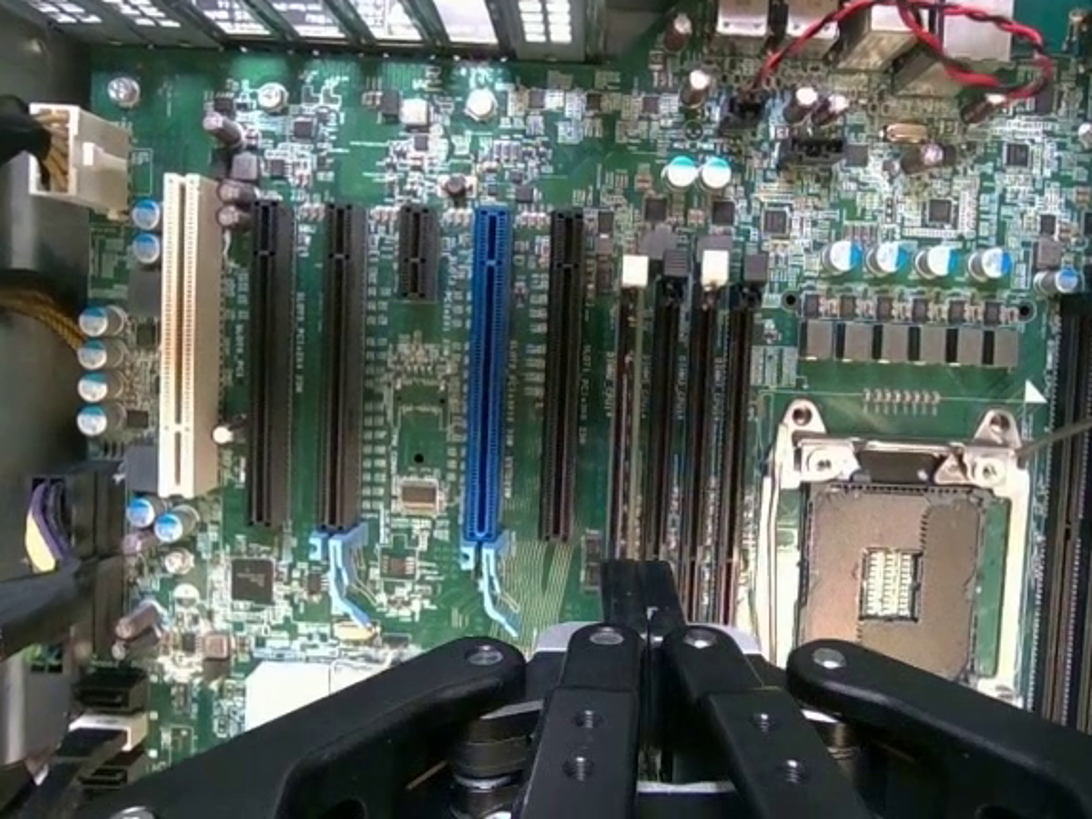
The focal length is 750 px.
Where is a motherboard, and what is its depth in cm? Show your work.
Position in the image: (471, 333)
Opposite edges: (85, 409), (1059, 341)
Size in the image = sqrt((1059 - 85)^2 + (409 - 341)^2) = 976 px
Actual size ≈ 27.1 cm
Distance from the camera = focal length * actual size / size in the image = 750 * 27.1 / 976 = 20.8 cm
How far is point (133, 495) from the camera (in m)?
0.21
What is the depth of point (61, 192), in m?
0.18
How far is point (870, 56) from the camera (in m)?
0.20
